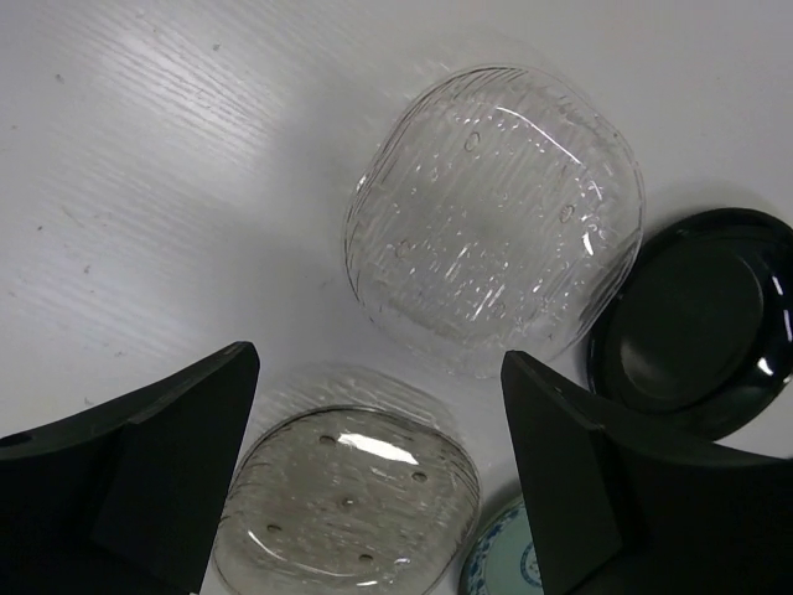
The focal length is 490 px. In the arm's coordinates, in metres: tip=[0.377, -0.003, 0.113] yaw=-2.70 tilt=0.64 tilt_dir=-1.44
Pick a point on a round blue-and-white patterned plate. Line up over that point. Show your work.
Round blue-and-white patterned plate: pixel (502, 567)
Spot straight below the gripper: (341, 279)
Offset right in the image ≈ 0.101 m
Offset up in the image ≈ -0.201 m
Image right, in the arm's axes = (cos(yaw), sin(yaw)) = (cos(-2.70), sin(-2.70)) = (-0.904, -0.427)
Image up, in the arm's axes = (-sin(yaw), cos(yaw)) = (0.427, -0.904)
Move = offset right · image right + offset up · image up = 0.101 · (-0.904, -0.427) + (-0.201) · (0.427, -0.904) = (-0.177, 0.139) m
Goal = tip + move = (0.377, -0.003) + (-0.177, 0.139) = (0.200, 0.136) m
Length of the move = √((-0.177)² + 0.139²) = 0.225 m
Already lined up (within 0.02 m)? 0.225 ≥ 0.02, so no
